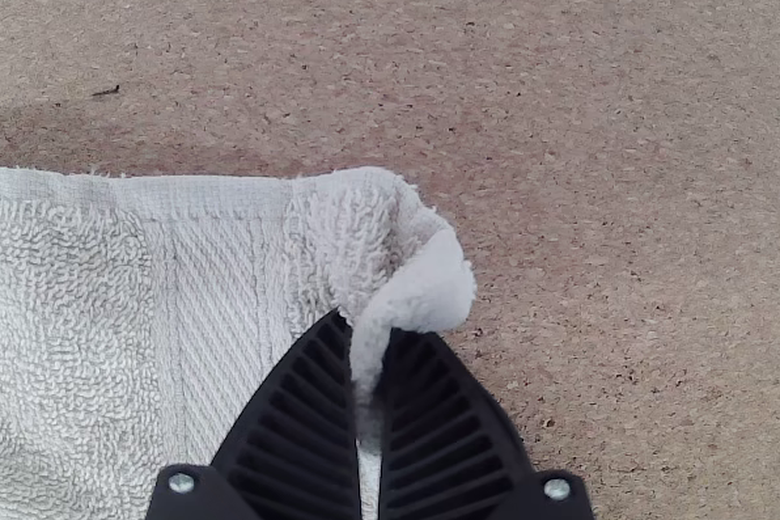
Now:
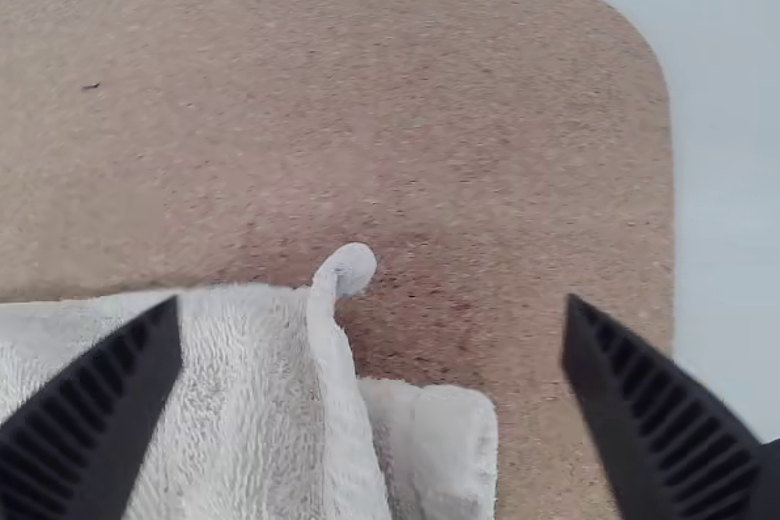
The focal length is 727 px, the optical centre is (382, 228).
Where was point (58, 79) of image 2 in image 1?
[47, 81]
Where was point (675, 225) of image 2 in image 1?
out of view
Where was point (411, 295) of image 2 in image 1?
[651, 389]
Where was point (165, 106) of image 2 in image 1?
[241, 120]
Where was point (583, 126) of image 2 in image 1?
out of view
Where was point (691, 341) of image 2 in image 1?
out of view
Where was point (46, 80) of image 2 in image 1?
[28, 84]
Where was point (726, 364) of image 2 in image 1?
out of view
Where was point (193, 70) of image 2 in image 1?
[278, 55]
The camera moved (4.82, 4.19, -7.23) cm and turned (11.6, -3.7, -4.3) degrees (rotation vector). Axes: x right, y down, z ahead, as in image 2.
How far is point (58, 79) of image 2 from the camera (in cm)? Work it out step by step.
Same point in image 1: (47, 81)
Lens distortion: too large to triangulate
Depth by eye ~ 21.4 cm
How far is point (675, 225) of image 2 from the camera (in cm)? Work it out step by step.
Same point in image 1: out of view, so can't triangulate
Depth by eye ~ 18.9 cm
